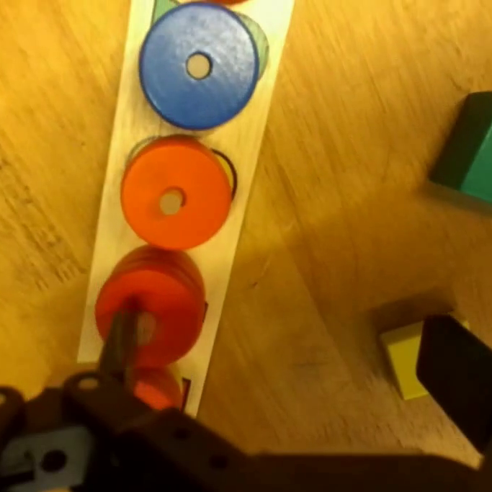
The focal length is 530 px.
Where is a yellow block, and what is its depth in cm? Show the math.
Position in the image: (401, 339)
Edge pixels: (400, 328), (421, 395)
Size in the image = sqrt((421 - 400)^2 + (395 - 328)^2) = 70 px
Actual size: about 2.9 cm
Depth = focal length * actual size / size in the image = 530 * 2.9 / 70 = 22.0 cm
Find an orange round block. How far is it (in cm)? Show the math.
Position in the image: (174, 182)
Edge pixels: (136, 154), (215, 233)
Size in the image = sqrt((215 - 136)^2 + (233 - 154)^2) = 112 px
Actual size: about 3.6 cm
Depth = focal length * actual size / size in the image = 530 * 3.6 / 112 = 17.0 cm
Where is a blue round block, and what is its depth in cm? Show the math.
Position in the image: (199, 29)
Edge pixels: (149, 101), (247, 31)
Size in the image = sqrt((247 - 149)^2 + (101 - 31)^2) = 120 px
Actual size: about 3.6 cm
Depth = focal length * actual size / size in the image = 530 * 3.6 / 120 = 15.9 cm
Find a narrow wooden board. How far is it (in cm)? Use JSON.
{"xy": [235, 137], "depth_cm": 18.5}
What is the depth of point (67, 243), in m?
0.212
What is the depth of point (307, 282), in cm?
21.3
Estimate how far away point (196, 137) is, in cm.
18.5
